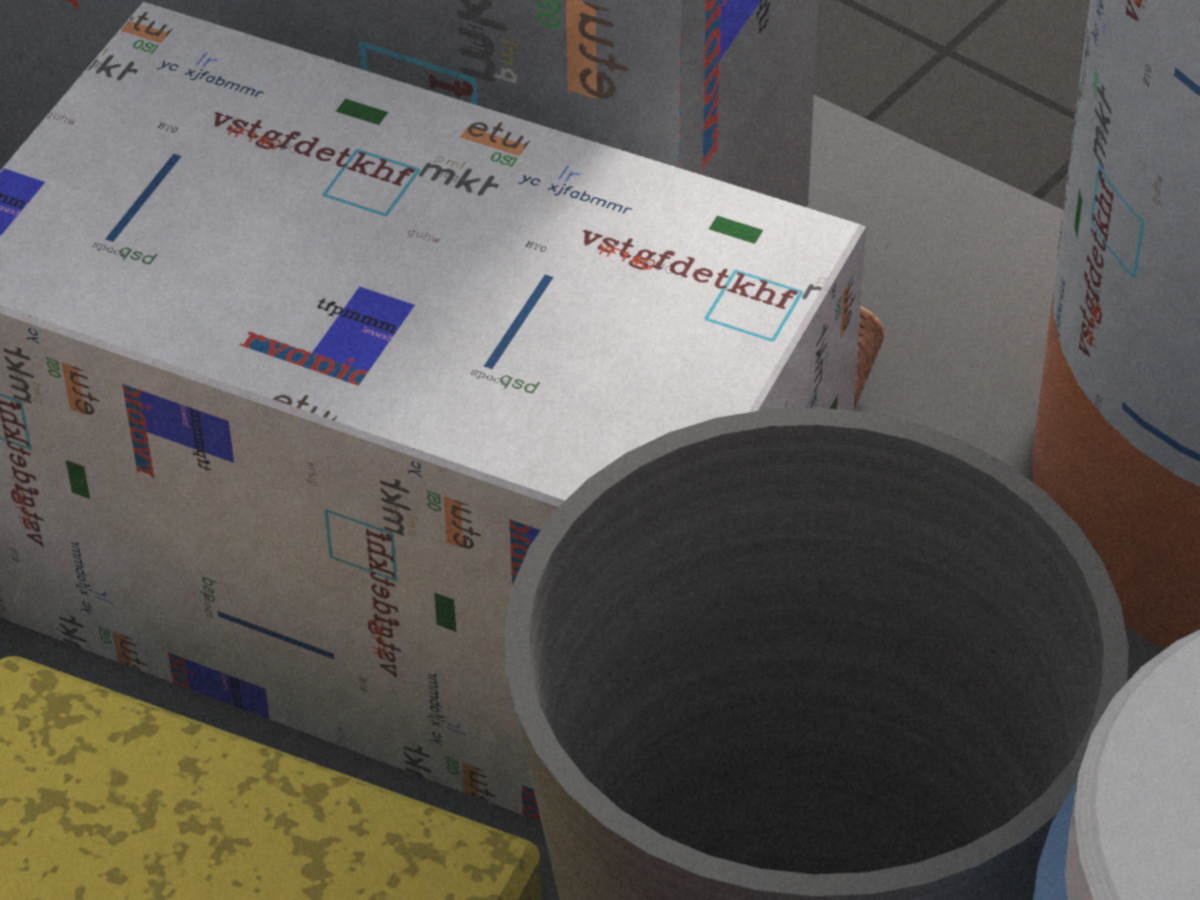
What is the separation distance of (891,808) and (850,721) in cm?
1.6

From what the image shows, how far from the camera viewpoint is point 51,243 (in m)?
0.49

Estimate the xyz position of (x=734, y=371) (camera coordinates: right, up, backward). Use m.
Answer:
(0.019, 0.011, -0.470)

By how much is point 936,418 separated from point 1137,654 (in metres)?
0.06

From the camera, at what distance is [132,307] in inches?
18.87

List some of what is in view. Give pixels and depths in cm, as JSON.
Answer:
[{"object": "box", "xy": [356, 374], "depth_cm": 47.0}]

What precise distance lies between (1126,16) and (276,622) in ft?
0.51

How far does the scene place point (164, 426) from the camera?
0.48 m

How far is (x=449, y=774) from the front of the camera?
514mm

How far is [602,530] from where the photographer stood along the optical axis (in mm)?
427

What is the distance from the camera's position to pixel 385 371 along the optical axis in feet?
1.54

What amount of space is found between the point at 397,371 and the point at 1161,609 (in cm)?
13.6

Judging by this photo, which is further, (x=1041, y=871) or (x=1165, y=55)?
(x=1165, y=55)

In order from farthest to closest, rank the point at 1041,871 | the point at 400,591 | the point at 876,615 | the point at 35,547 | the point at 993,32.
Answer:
the point at 993,32, the point at 35,547, the point at 400,591, the point at 876,615, the point at 1041,871

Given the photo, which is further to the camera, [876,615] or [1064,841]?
[876,615]

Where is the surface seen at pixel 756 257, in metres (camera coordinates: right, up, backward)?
(0.023, 0.028, -0.485)

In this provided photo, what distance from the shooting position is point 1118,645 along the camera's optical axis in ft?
1.33

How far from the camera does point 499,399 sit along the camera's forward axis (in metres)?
0.47
